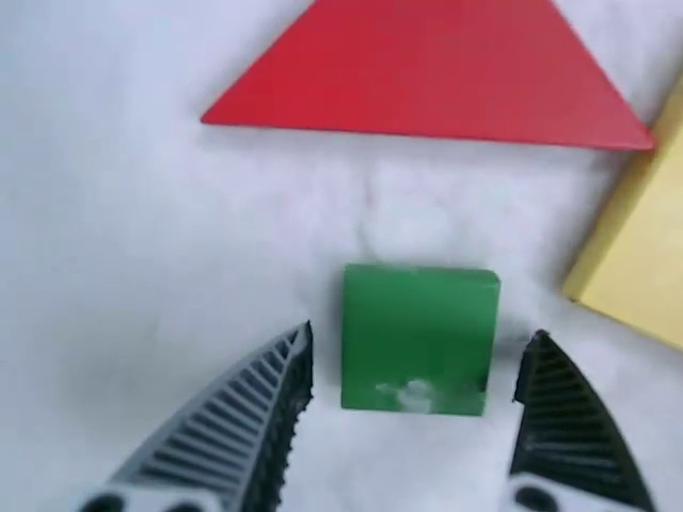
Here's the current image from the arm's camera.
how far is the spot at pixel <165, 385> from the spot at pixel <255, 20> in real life approx 9.0cm
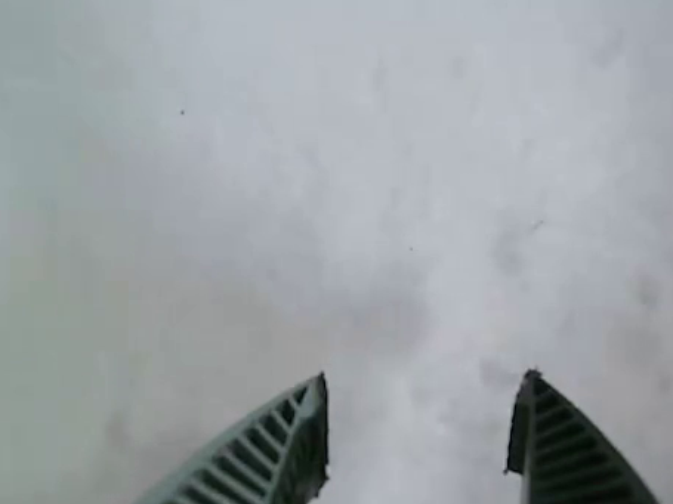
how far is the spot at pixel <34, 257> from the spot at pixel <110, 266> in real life approx 2.0cm
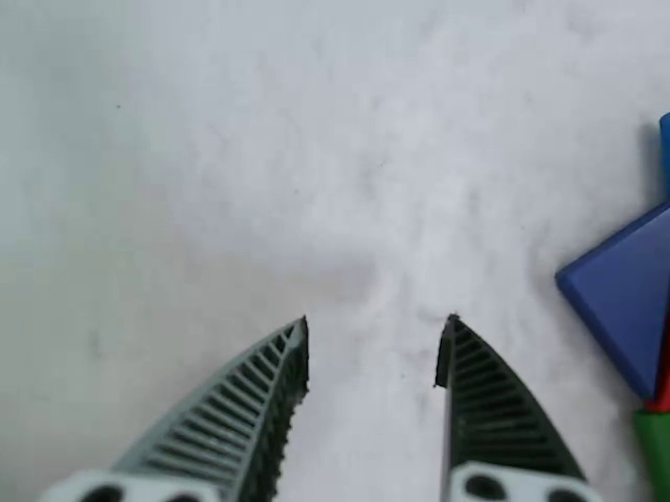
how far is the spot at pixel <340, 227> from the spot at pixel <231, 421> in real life approx 8.1cm
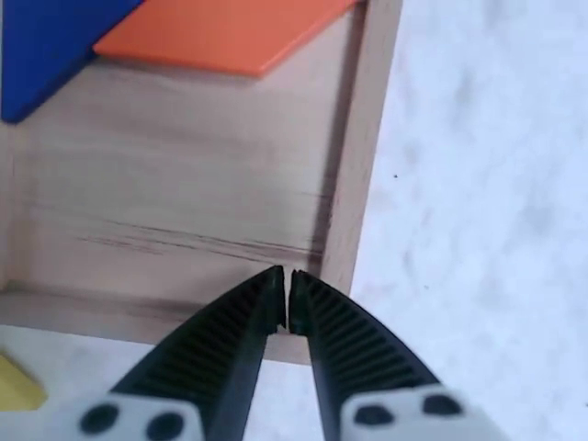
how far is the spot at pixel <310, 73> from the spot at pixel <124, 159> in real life approx 6.4cm
